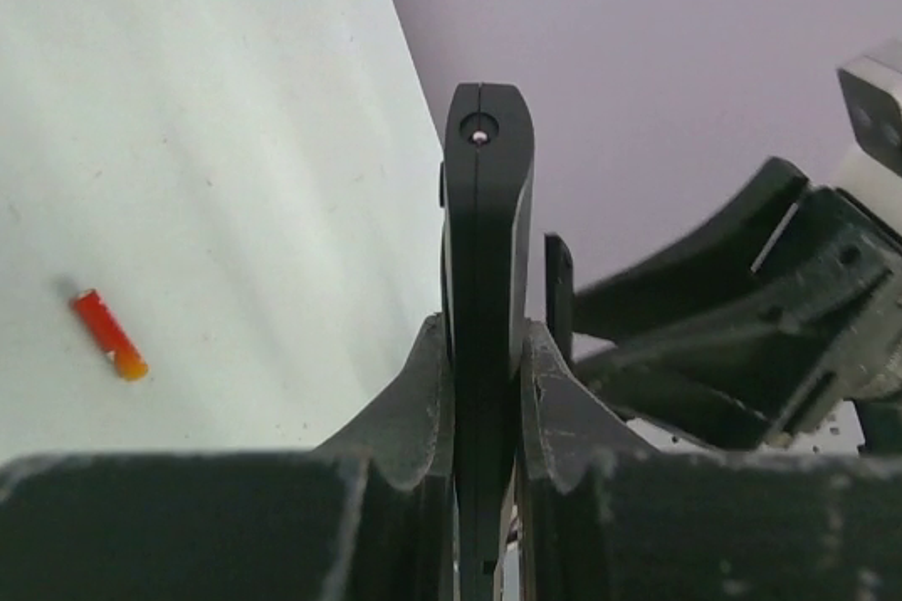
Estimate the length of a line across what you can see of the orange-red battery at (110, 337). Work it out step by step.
Actual size: about 4.3 cm
Endpoints: (80, 294), (138, 378)
Apparent size = sqrt((138 - 80)^2 + (378 - 294)^2) = 102 px
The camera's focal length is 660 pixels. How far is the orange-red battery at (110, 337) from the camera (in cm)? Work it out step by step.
Distance = focal length * actual size / apparent size = 660 * 4.3 / 102 = 27.8 cm
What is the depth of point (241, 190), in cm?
38.7
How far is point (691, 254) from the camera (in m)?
0.281
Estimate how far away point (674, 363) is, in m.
0.249
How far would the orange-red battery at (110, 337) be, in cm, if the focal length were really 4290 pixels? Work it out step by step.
Distance = focal length * actual size / apparent size = 4290 * 4.3 / 102 = 180.9 cm
